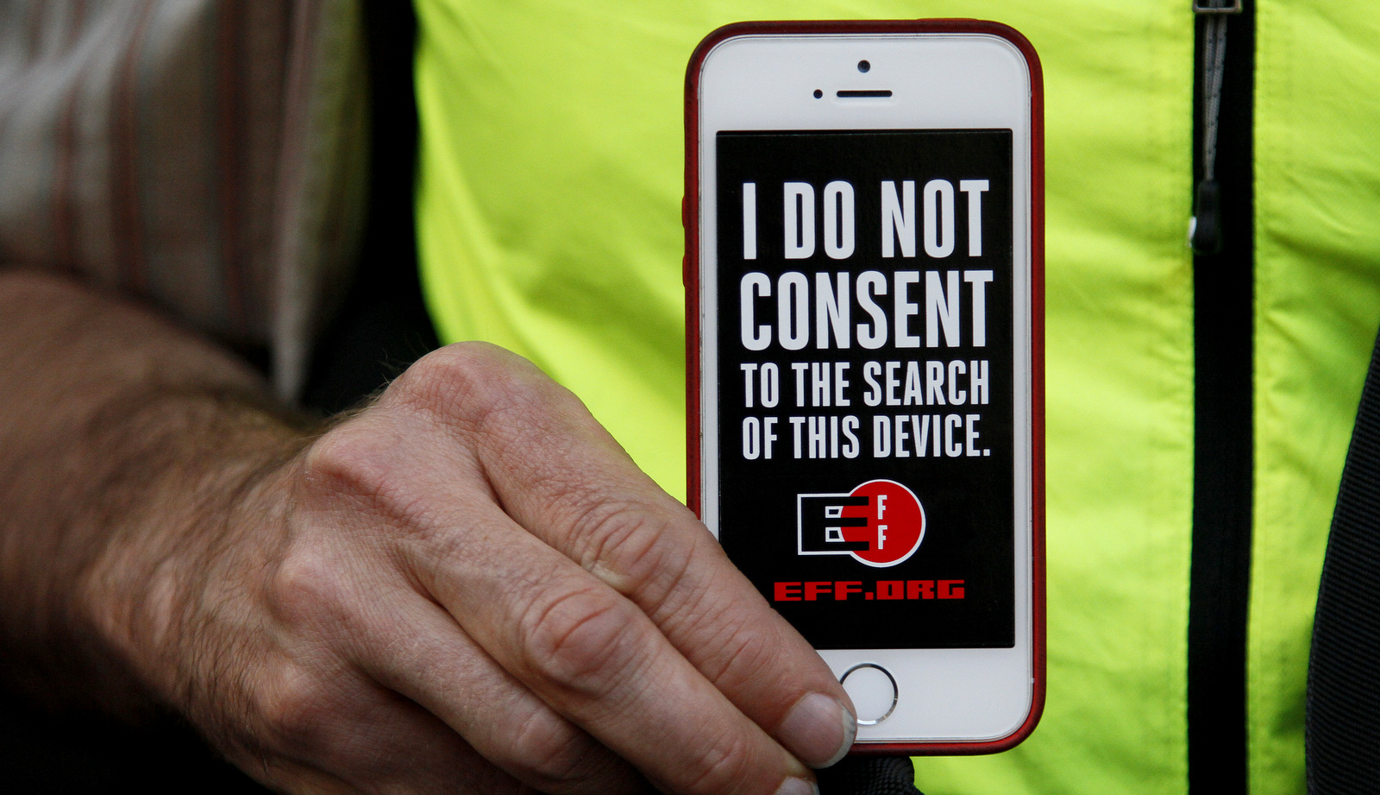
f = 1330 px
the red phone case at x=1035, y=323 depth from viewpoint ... 9.1 inches
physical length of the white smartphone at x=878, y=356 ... 5.0 inches
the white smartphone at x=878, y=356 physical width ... 2.4 inches
